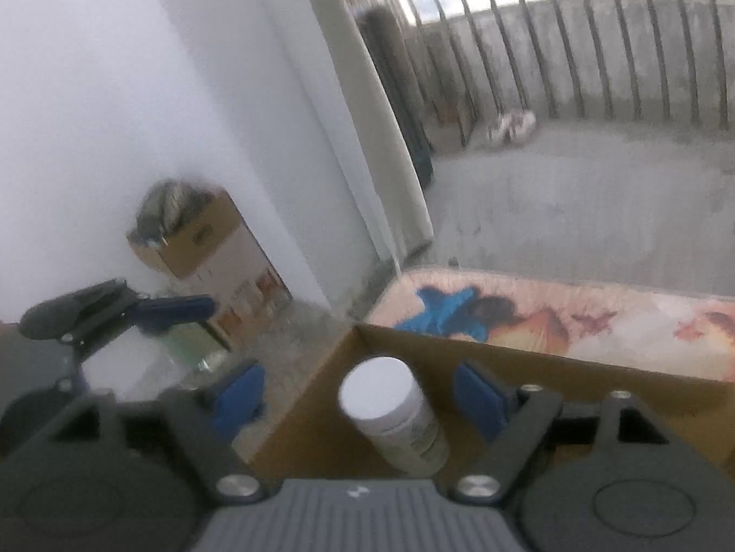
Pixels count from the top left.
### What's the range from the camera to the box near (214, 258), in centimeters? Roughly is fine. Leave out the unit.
123

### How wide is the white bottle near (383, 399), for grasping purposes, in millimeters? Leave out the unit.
47

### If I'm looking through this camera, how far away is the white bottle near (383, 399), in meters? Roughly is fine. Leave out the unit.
0.25

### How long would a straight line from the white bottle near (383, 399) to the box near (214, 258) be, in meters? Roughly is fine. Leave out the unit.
1.10

